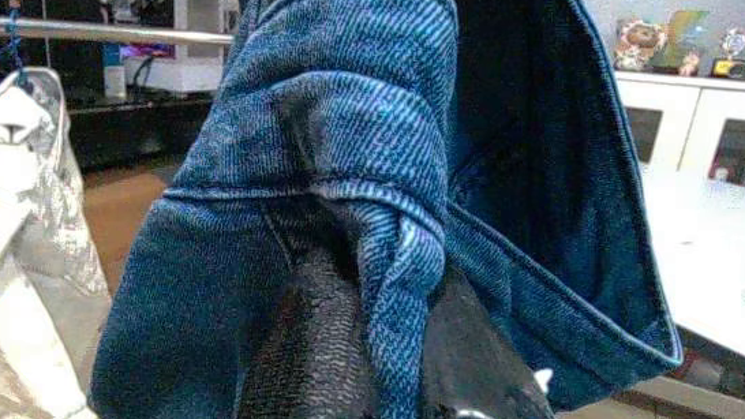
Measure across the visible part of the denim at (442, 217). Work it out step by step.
Actual size ≈ 9.7 cm
Opposite edges: (197, 140), (659, 286)
Apparent size = √((659 - 197)² + (286 - 140)²) = 485 px
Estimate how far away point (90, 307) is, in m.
0.73
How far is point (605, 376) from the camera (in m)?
0.11
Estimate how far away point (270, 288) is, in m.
0.10
